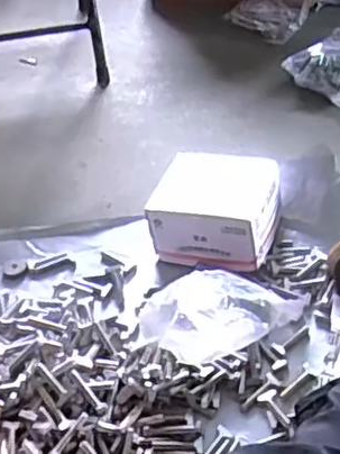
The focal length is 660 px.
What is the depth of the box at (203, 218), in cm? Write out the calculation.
Edge pixels: (143, 209), (278, 209)
Physical span ≈ 18.3 cm
Span in pixels = 278 − 143 = 135 px
Depth = focal length × physical span / span in pixels = 660 × 18.3 / 135 = 89.5 cm
